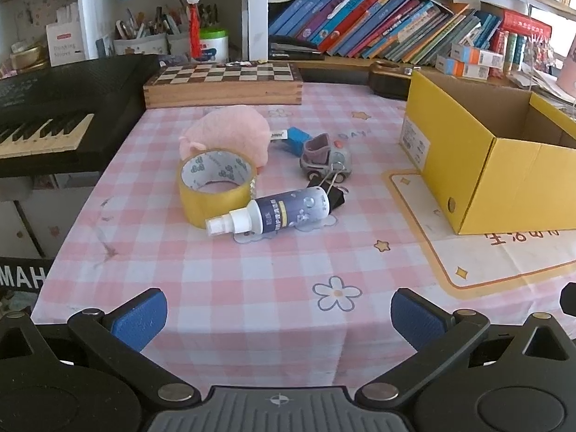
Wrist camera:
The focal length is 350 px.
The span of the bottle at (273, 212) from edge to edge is 31 millimetres.
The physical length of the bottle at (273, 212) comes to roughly 116 millimetres.
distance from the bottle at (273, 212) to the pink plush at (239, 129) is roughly 117 millimetres
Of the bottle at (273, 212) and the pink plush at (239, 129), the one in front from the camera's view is the bottle.
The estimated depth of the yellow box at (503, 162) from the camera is 270 millimetres.
